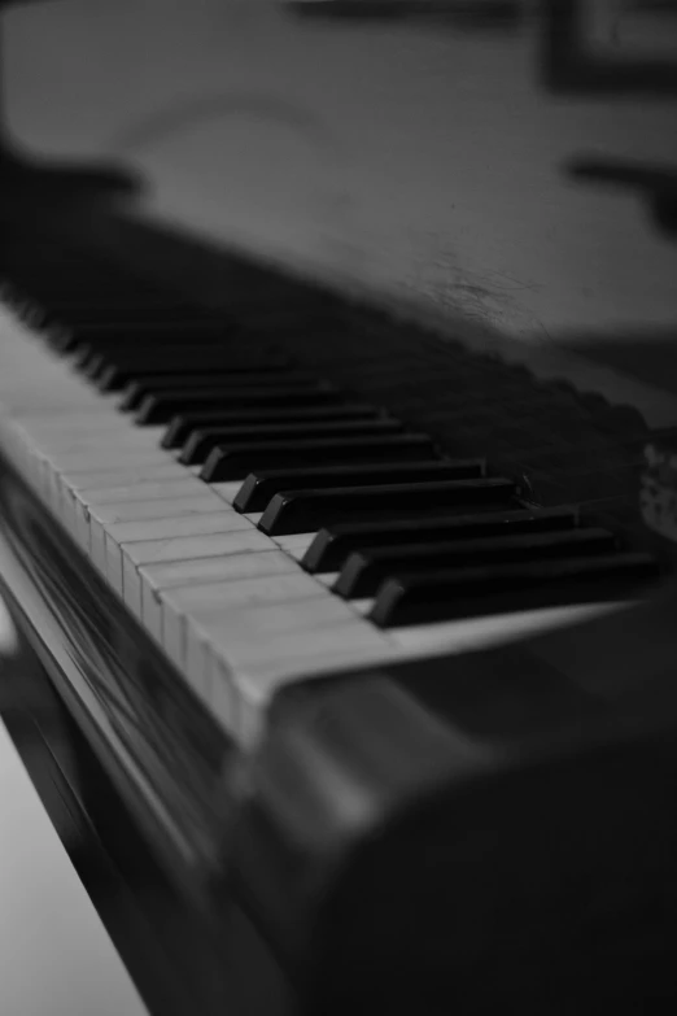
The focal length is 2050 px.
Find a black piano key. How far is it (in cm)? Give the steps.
Location: (510, 588)
Edge pixels: (370, 611), (658, 570)
Size in the image = √((658 − 370)² + (611 − 570)²) = 291 px
Real size ≈ 9.1 cm
Depth = focal length × real size / size in the image = 2050 × 9.1 / 291 = 64.1 cm
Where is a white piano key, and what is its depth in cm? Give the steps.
Location: (296, 667)
Edge pixels: (213, 710), (379, 632)
Size in the image = √((379 − 213)² + (710 − 632)²) = 183 px
Real size ≈ 5.4 cm
Depth = focal length × real size / size in the image = 2050 × 5.4 / 183 = 60.5 cm
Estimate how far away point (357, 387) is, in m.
0.89
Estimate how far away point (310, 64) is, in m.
0.93
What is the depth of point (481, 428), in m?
0.77
